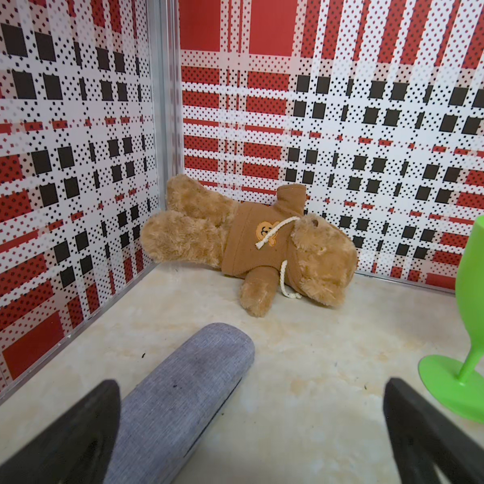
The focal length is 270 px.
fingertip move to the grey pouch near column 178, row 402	0.056 metres left / 0.114 metres down / 0.073 metres forward.
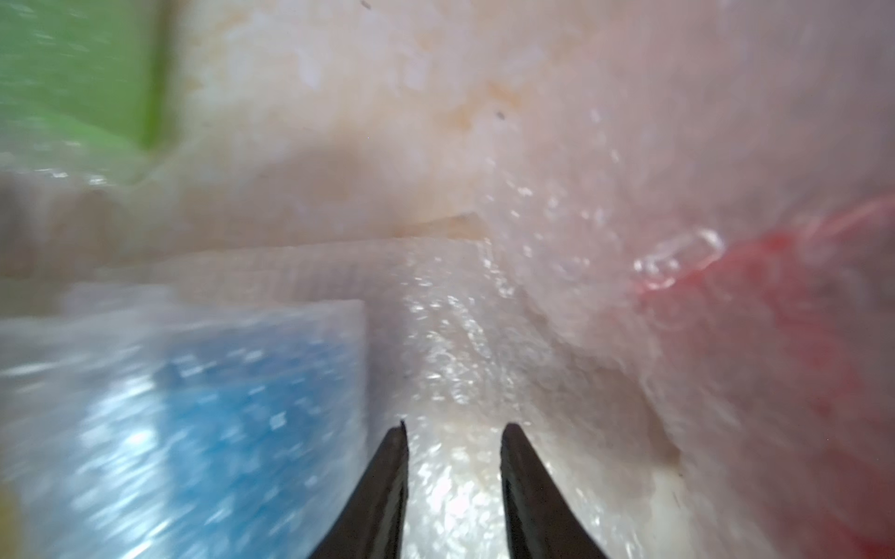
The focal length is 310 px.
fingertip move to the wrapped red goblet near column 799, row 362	0.115 metres right / 0.017 metres up / 0.019 metres forward.
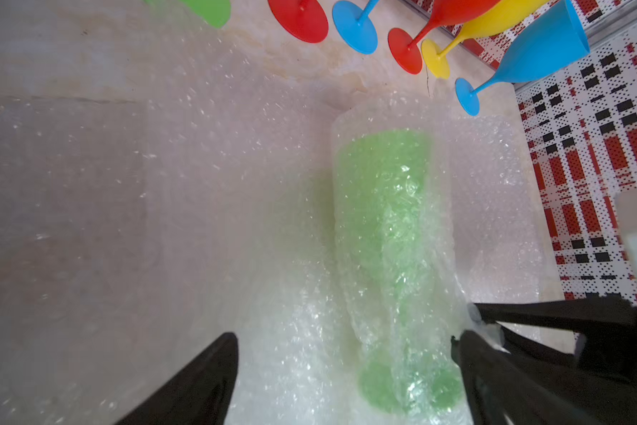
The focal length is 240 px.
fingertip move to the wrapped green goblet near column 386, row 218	0.027 metres right / 0.009 metres up / 0.079 metres forward.
